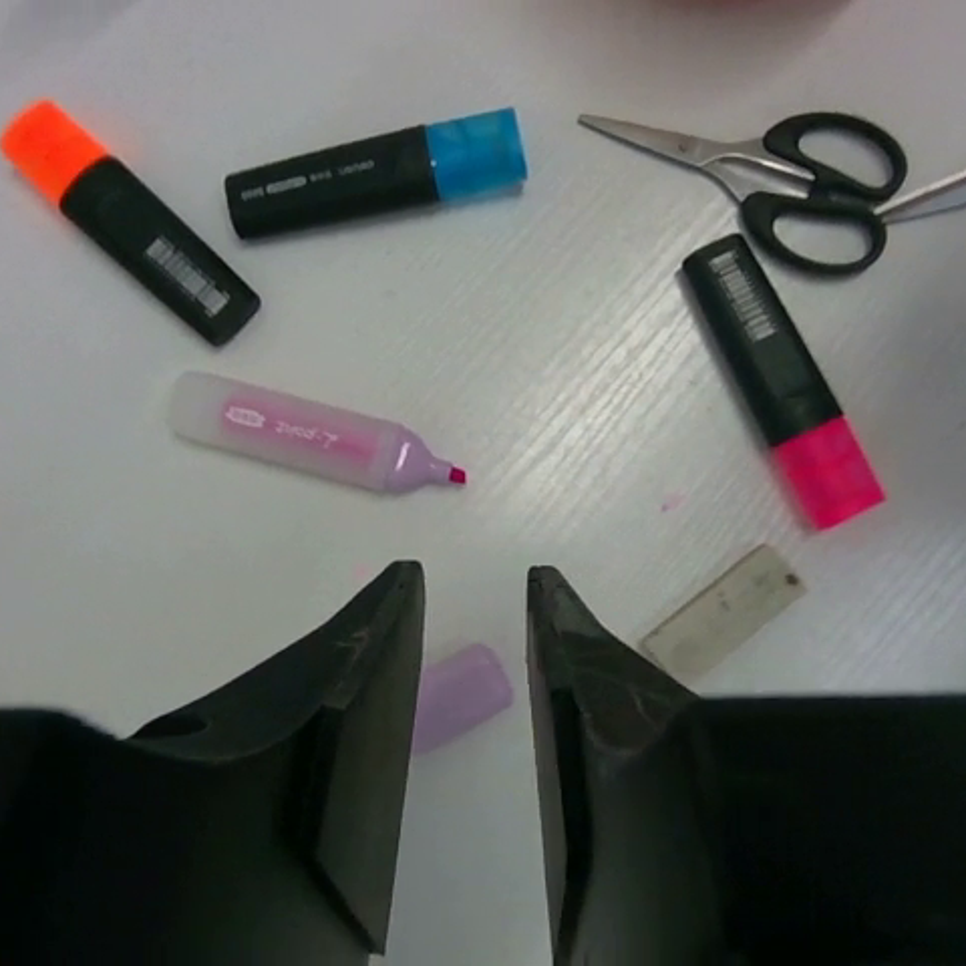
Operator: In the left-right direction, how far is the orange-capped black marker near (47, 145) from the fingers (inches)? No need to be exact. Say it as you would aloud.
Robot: left by six inches
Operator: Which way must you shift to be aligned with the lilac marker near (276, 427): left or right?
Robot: left
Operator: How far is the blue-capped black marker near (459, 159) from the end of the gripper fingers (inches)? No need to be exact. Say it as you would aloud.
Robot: seven inches
